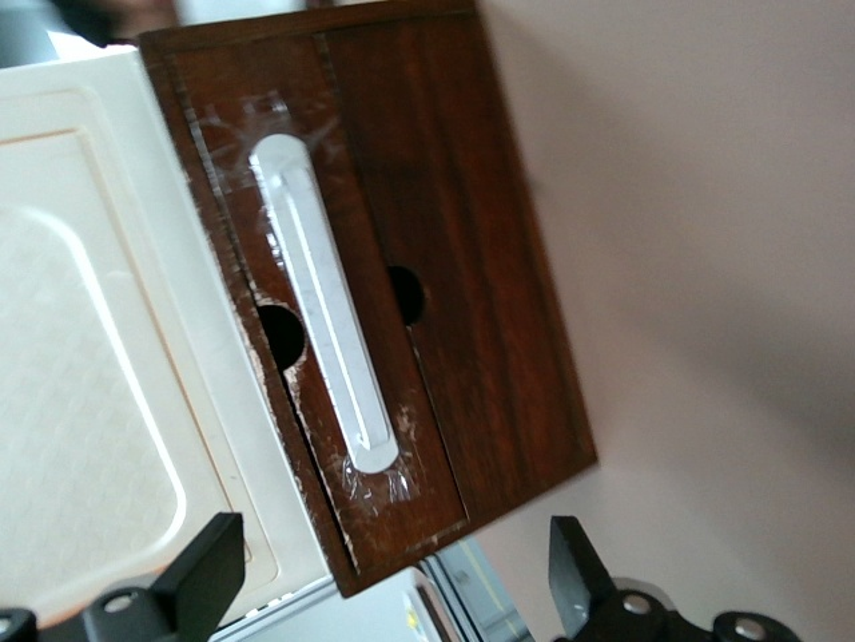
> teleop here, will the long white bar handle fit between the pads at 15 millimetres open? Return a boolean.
false
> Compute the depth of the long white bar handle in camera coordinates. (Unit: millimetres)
289
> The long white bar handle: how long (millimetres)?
210
